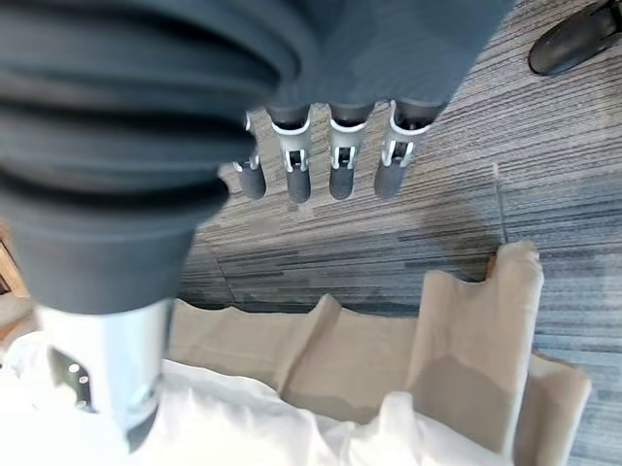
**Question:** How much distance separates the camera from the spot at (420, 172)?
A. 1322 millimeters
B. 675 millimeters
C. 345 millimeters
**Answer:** B

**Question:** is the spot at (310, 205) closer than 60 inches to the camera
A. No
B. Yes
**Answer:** B

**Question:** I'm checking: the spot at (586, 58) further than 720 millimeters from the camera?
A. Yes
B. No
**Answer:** B

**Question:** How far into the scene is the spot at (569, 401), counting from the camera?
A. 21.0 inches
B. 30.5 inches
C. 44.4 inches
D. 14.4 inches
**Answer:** D

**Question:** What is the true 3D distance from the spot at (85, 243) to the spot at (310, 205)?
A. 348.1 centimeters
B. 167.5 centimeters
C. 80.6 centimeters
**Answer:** C

